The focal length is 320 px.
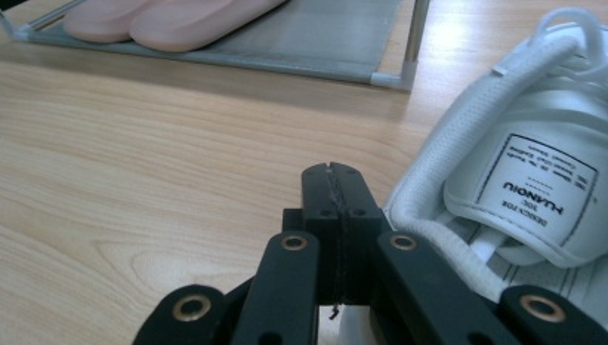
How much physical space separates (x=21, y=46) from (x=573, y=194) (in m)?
0.544

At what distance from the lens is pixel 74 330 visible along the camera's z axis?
162 mm

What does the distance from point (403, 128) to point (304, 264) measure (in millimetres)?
200

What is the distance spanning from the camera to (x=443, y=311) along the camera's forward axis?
54mm

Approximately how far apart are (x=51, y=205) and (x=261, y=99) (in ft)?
0.568

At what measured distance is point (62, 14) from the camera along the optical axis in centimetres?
43.4

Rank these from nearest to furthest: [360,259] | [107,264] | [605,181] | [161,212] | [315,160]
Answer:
[360,259], [605,181], [107,264], [161,212], [315,160]

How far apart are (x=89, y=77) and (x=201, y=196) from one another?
0.221 m

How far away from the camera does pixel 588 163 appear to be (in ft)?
0.429

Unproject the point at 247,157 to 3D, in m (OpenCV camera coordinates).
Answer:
(-0.041, -0.011, 0.235)

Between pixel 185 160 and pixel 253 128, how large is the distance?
0.058 m

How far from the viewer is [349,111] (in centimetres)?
26.1

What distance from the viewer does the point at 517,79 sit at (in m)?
0.142

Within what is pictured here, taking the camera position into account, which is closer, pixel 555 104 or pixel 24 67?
pixel 555 104

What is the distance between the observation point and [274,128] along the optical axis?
25.4 centimetres

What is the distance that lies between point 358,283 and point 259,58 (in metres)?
0.283

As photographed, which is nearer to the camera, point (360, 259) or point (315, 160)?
point (360, 259)

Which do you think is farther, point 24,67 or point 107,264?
point 24,67

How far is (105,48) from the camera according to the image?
354 mm

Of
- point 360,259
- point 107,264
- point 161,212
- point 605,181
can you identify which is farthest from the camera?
point 161,212

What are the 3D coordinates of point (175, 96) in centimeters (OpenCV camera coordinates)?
(-11.8, -6.9, 29.2)

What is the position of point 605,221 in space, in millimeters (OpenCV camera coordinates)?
(126, 21, 136)

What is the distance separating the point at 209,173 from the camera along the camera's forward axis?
0.227 metres
